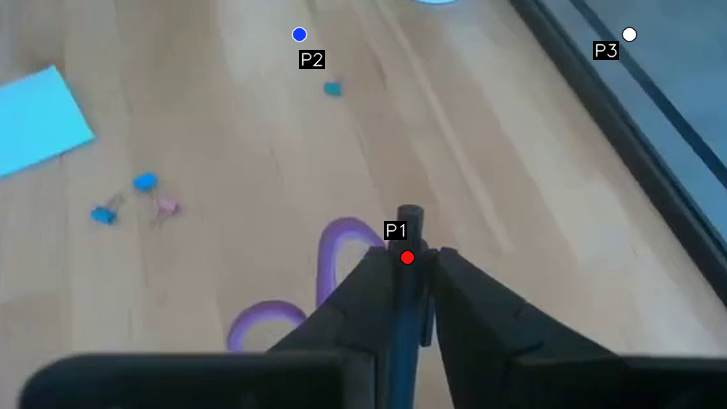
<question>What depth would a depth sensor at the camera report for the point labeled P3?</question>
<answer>Its depth is about 191.3 centimetres.</answer>
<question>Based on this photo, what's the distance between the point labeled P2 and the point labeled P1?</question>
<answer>40.0 centimetres or so.</answer>
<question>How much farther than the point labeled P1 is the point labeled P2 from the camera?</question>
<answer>by 34.5 centimetres</answer>
